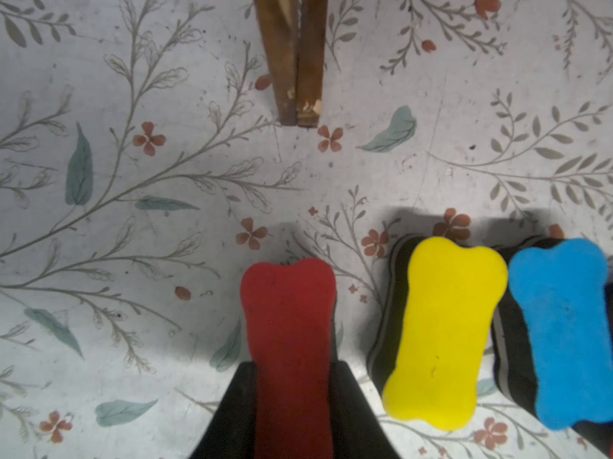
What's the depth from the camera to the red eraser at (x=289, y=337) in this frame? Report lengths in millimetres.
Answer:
about 94 mm
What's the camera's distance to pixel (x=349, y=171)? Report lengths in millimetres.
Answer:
about 119 mm
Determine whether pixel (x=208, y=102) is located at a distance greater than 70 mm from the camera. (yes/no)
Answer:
yes
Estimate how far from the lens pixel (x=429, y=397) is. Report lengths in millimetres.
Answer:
about 107 mm
